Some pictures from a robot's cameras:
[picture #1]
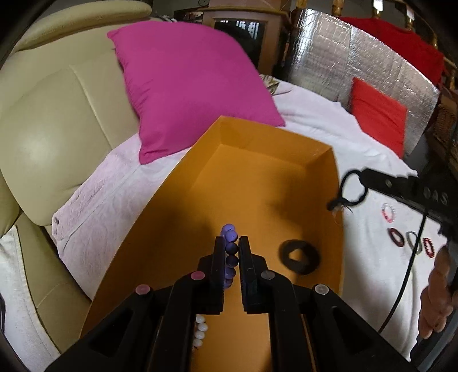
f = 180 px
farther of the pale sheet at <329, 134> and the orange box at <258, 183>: The pale sheet.
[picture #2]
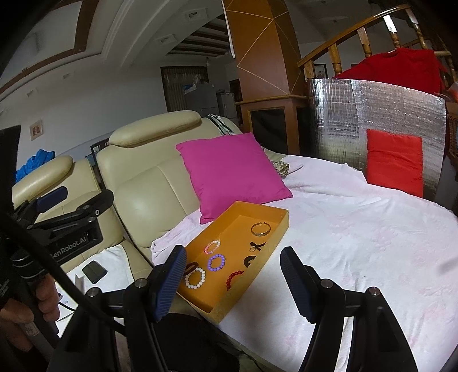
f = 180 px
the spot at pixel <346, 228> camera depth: 17.9 inches.
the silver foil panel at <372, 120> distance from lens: 30.4 inches.
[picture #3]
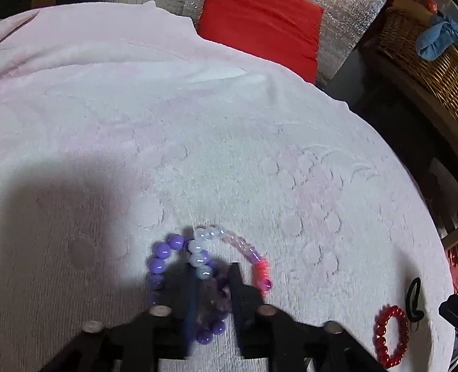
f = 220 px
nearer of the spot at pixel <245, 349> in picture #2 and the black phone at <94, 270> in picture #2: The spot at pixel <245, 349> in picture #2.
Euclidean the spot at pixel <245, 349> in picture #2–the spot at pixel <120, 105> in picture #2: 176.2 inches.
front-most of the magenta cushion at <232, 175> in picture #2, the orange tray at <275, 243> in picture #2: The orange tray.
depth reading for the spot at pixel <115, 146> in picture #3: 5.6 inches.
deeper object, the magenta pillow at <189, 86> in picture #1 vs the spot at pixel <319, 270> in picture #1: The magenta pillow at <189, 86> in picture #1.
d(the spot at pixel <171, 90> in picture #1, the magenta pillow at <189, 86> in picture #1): 1.4 inches.
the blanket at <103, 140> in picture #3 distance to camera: 5.6 inches.
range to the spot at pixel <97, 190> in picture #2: 27.8 inches.
